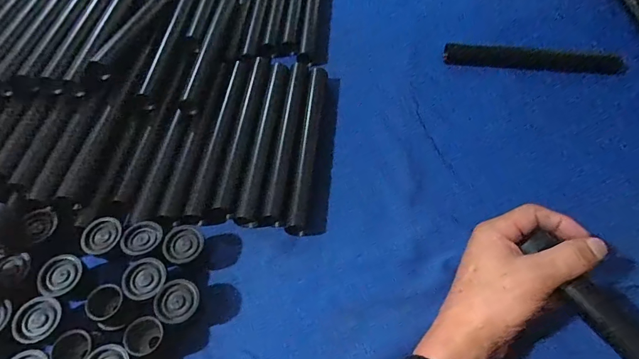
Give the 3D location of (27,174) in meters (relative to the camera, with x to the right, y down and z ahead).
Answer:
(-0.282, -0.005, 0.374)

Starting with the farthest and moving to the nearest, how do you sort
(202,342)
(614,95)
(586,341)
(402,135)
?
(614,95), (402,135), (202,342), (586,341)

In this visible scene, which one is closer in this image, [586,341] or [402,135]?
[586,341]

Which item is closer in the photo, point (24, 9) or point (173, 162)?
point (173, 162)

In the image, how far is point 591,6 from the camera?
60.2cm

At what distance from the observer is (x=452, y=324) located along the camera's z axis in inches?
10.97

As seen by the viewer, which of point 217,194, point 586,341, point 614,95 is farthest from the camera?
point 614,95

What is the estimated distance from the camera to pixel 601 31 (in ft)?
1.931

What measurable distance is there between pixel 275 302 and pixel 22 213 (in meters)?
0.245

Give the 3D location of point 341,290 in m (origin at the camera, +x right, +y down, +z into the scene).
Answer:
(0.020, 0.102, 0.355)

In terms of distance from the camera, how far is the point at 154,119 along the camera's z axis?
44.2 cm

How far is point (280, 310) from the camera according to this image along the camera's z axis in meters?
0.345

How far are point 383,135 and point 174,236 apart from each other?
257 mm

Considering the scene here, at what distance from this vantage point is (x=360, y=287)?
35.7 centimetres

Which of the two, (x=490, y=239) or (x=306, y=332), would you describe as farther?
(x=306, y=332)

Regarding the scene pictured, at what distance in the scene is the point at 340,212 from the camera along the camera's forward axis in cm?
40.0

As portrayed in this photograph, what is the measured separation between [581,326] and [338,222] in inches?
8.47

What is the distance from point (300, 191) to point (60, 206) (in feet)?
0.748

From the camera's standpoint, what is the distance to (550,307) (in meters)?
0.297

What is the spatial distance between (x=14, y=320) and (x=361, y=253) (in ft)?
0.968

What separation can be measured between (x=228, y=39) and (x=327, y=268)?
0.335 meters

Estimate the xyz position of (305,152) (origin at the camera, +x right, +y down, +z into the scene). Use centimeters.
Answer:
(-1.5, -3.0, 42.0)

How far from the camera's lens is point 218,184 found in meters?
0.397
